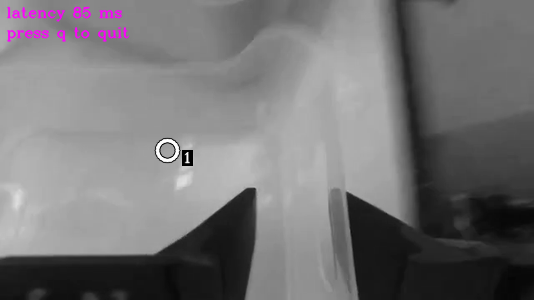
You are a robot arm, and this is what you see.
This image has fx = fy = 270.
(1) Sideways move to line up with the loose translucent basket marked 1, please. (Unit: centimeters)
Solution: 7.7 left
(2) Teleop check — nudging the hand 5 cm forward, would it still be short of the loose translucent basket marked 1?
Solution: Yes
